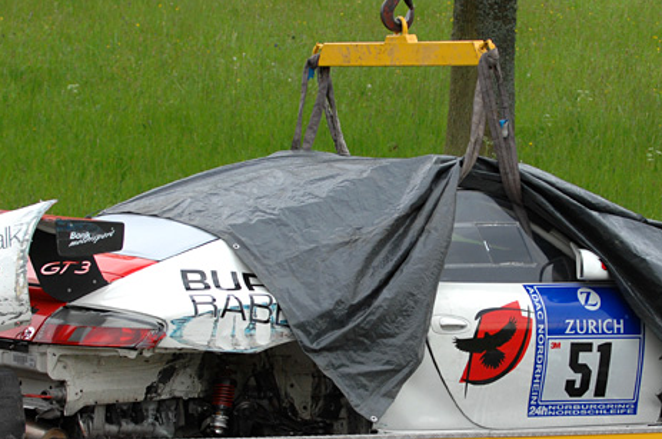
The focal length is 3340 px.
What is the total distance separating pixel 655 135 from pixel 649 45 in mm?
8915

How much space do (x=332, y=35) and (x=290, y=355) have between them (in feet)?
100

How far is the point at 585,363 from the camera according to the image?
54.0 feet

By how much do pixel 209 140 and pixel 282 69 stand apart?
646 cm

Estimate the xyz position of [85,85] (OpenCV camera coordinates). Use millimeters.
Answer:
(-2932, -1602, 39958)

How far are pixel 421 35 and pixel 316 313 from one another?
29.7 meters

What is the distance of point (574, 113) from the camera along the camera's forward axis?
1567 inches

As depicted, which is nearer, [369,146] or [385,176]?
[385,176]

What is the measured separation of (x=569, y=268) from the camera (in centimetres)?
1687

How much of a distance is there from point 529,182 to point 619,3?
34.6m

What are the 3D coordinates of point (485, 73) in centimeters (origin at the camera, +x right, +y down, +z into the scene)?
(79, -74, 1700)

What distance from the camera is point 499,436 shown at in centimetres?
1529

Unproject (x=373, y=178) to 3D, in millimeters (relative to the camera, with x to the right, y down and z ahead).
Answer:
(214, -207, 16705)

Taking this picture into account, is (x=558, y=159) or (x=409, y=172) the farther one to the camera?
(x=558, y=159)

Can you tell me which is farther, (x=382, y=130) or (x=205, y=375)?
(x=382, y=130)

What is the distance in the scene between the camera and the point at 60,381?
14.7 meters

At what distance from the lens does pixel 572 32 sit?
47.9 meters

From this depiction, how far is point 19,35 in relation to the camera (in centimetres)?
4427

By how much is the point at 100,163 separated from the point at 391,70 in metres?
9.52

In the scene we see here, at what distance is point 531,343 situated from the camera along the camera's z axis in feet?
53.0

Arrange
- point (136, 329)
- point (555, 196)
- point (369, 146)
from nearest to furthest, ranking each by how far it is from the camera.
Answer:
point (136, 329) < point (555, 196) < point (369, 146)

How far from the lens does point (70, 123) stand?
3673 centimetres

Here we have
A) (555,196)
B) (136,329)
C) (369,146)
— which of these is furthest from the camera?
(369,146)
